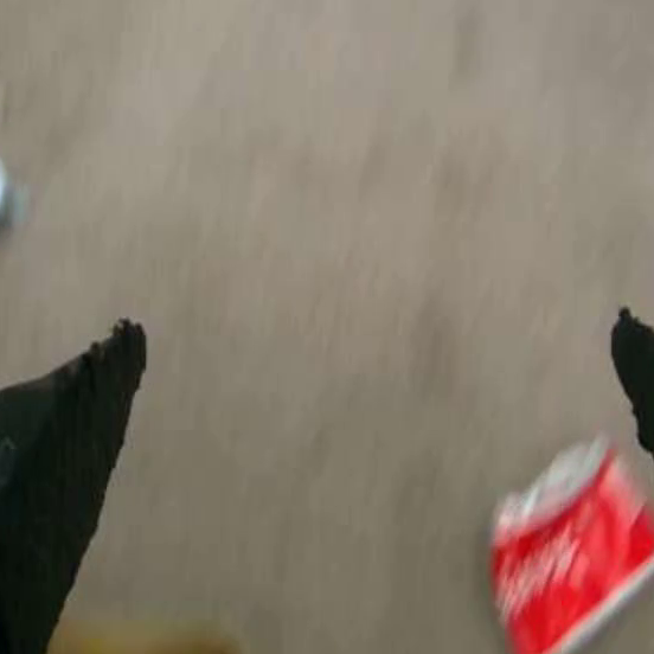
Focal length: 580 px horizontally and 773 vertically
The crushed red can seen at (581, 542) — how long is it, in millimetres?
148 millimetres or so.
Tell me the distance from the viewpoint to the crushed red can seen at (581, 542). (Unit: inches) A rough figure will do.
Maybe 19 inches.
